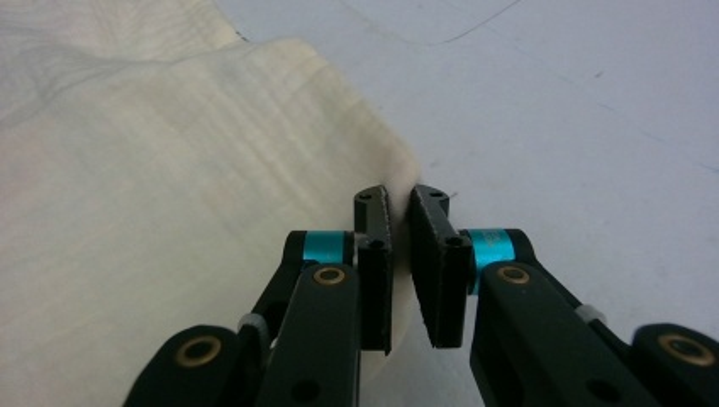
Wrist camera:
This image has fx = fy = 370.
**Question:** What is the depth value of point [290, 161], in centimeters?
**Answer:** ~13.9 cm

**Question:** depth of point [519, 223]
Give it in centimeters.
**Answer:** ~12.8 cm

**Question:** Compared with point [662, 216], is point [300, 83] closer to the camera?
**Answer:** No

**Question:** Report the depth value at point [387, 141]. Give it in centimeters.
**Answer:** ~13.7 cm

